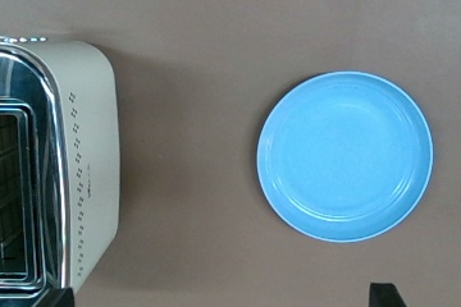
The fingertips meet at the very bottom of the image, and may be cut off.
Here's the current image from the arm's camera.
need the TCP aimed at the toaster at 24,106, camera frame up or down? Use a full sentence. To aim directly at the toaster at 24,106, the end effector must shift, in its own camera frame, up.
Project the fingertip-to-blue plate at 346,142 vector onto the approach axis: how long is it? Give it in cm. Use a full sentence. The approach-axis offset between the TCP and the blue plate at 346,142 is 40.8 cm.
Can you confirm the blue plate at 346,142 lies to the right of the end effector? Yep.
left or right to line up w/ the toaster at 24,106? Use a full sentence. Measured against the claw, the toaster at 24,106 lies left.
From the tips of the fingers, how far forward along the approach axis is the toaster at 24,106? Give it in cm. Use a full sentence. Only counting the approach direction, the toaster at 24,106 is forward of the fingertip plane by 22.4 cm.
